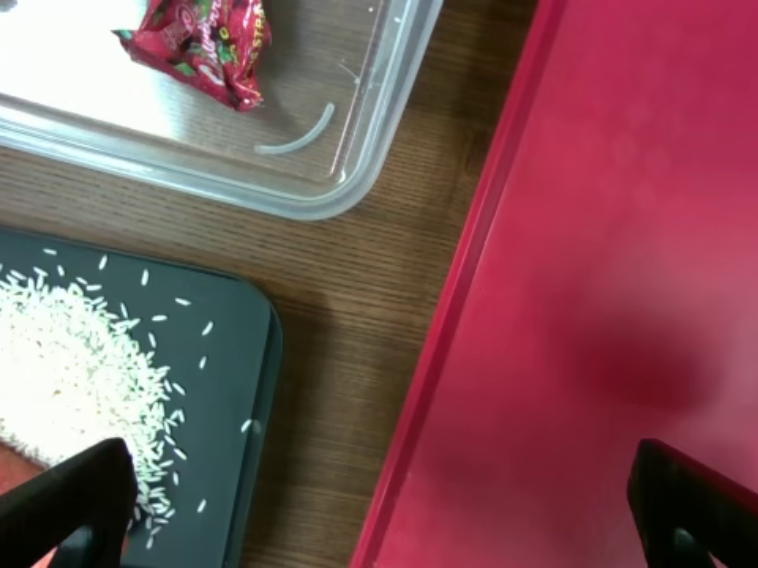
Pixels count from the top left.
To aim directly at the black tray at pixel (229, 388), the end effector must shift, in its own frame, down.
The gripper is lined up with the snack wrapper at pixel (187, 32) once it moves 7 cm to the left and 7 cm up.
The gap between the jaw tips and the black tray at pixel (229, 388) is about 16 cm.
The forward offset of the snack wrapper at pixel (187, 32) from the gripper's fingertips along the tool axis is 13 cm.
